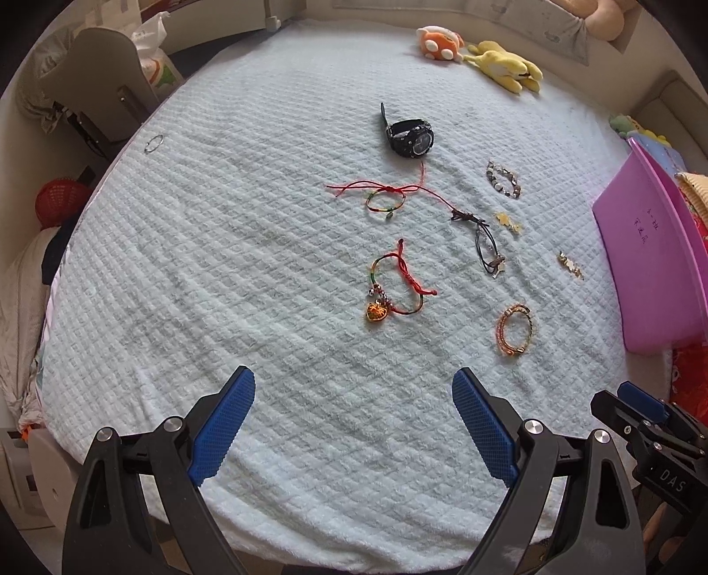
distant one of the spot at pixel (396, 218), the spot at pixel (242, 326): The spot at pixel (396, 218).
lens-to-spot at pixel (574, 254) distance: 31.8 cm.
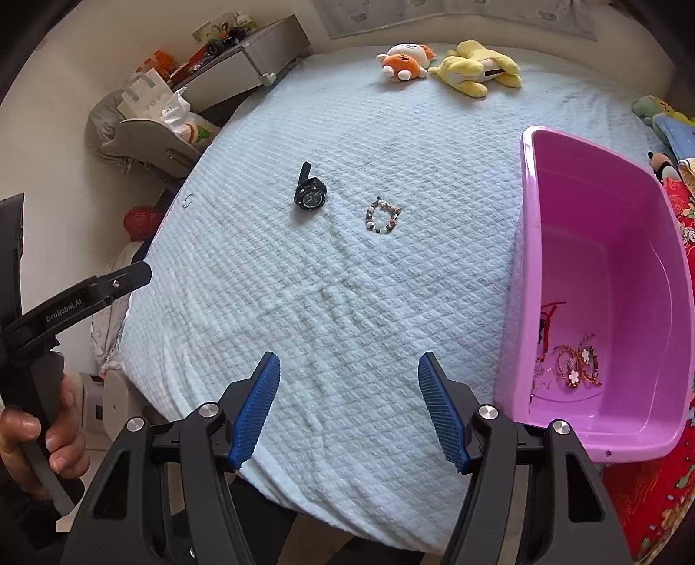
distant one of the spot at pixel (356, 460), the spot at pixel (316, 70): The spot at pixel (316, 70).
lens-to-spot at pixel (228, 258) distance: 54.4 cm.
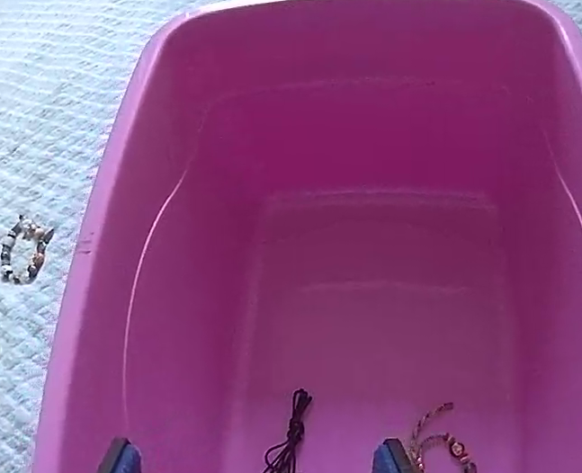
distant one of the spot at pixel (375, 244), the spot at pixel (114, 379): The spot at pixel (375, 244).
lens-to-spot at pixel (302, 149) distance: 41.0 cm.
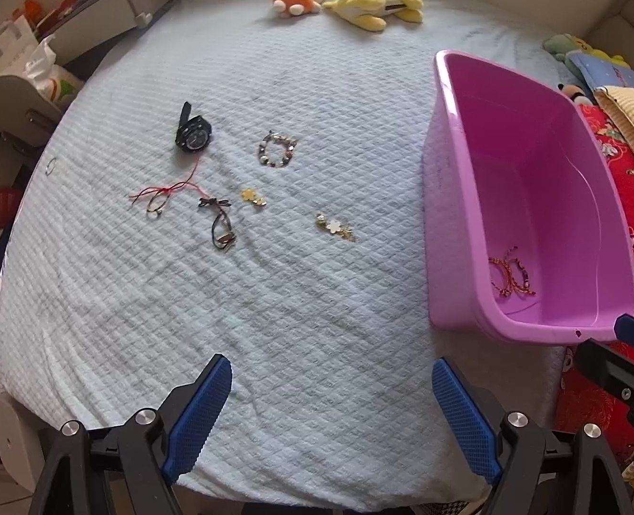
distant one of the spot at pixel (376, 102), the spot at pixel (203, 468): The spot at pixel (376, 102).
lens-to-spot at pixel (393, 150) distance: 44.1 cm.
